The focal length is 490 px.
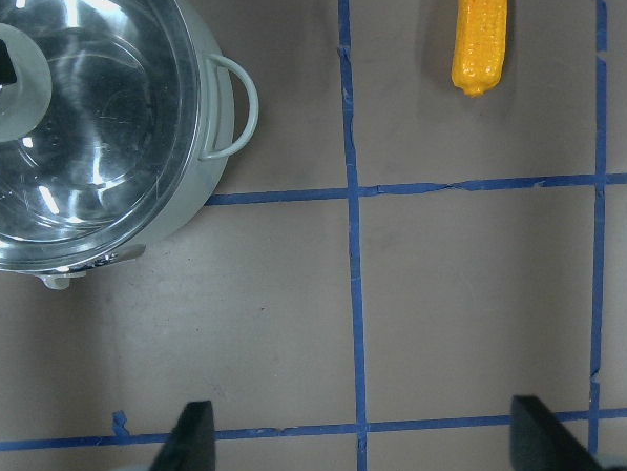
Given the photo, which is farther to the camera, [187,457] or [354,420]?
[354,420]

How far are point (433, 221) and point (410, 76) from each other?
13.6cm

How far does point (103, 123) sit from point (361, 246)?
252mm

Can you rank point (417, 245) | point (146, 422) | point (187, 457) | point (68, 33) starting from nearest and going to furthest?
point (187, 457) < point (68, 33) < point (417, 245) < point (146, 422)

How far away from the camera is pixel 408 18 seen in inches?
17.16

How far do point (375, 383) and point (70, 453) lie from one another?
317 millimetres

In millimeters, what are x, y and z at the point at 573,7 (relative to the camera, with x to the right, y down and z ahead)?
(237, -207, 431)

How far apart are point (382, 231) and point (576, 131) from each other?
0.20 metres

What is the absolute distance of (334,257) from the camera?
1.531ft

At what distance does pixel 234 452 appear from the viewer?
496mm

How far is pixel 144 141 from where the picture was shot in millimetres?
417

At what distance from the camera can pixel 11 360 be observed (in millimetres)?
487

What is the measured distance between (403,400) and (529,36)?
0.37 metres

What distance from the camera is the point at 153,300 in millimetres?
476

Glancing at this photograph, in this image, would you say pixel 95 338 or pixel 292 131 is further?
pixel 95 338

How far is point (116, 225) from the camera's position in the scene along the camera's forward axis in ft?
1.12

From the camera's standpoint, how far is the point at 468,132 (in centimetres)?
44.8

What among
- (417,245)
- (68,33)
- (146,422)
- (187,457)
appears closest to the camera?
(187,457)

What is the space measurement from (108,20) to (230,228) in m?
0.20

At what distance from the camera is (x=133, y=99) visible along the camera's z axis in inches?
16.29

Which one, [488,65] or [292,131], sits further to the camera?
[292,131]

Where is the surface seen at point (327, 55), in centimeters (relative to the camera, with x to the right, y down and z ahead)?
(1.3, -16.5, 44.2)

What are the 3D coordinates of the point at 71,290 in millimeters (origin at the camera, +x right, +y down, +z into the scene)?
(-234, 53, 477)
